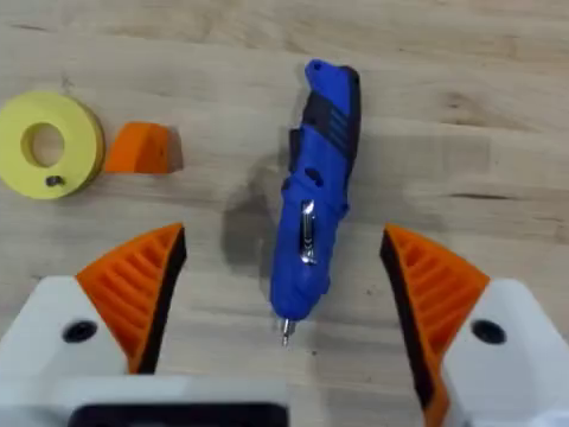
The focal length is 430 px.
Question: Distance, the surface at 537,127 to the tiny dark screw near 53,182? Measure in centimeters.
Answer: 40.3 centimeters

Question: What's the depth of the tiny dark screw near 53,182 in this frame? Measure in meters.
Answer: 0.347 meters

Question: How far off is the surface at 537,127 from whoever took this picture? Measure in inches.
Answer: 14.5 inches

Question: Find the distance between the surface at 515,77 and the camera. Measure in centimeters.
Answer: 36.4 centimeters

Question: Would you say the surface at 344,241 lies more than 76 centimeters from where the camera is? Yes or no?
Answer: No

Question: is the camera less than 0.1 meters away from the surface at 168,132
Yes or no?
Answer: No

